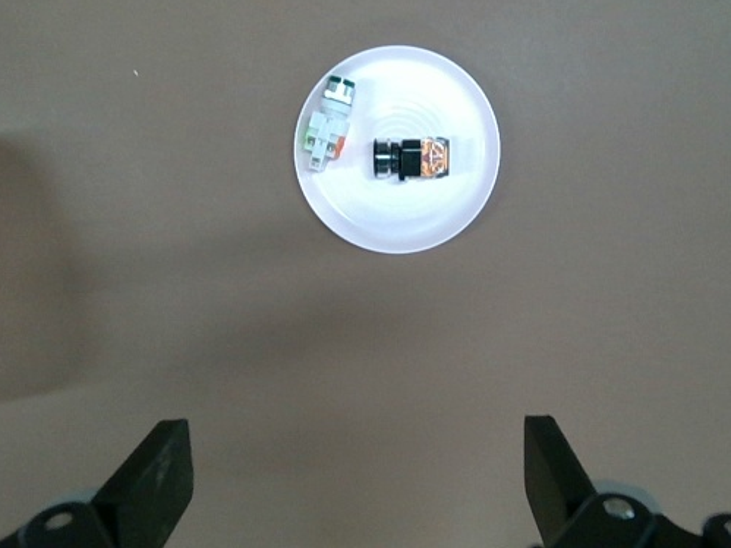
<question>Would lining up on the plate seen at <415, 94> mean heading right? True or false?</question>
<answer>true</answer>
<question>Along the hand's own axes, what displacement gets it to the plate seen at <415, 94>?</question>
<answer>right: 3.3 centimeters; up: 13.4 centimeters; forward: 36.8 centimeters</answer>
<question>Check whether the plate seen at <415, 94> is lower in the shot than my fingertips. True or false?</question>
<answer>false</answer>
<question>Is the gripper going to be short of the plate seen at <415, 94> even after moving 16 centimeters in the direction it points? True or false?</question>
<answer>true</answer>
